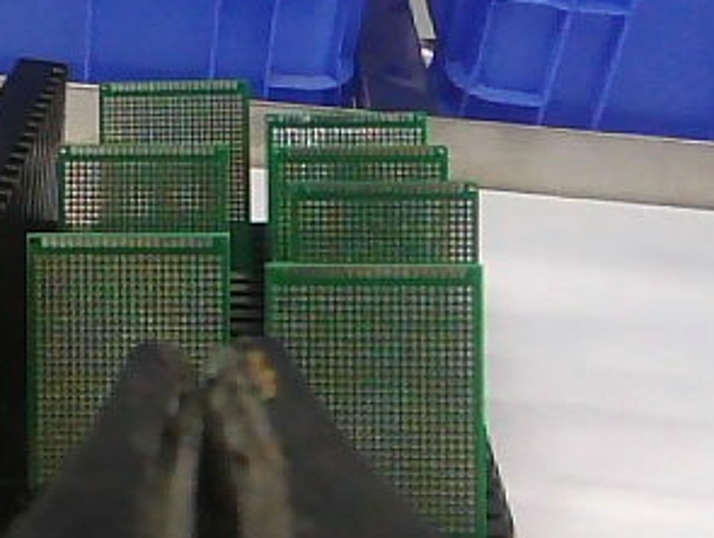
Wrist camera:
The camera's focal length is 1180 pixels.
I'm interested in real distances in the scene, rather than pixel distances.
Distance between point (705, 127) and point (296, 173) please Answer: roughly 314 mm
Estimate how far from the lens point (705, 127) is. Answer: roughly 642 mm
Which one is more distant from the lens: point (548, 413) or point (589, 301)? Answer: point (589, 301)
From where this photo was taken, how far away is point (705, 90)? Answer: roughly 628 mm
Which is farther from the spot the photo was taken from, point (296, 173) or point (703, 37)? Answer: point (703, 37)
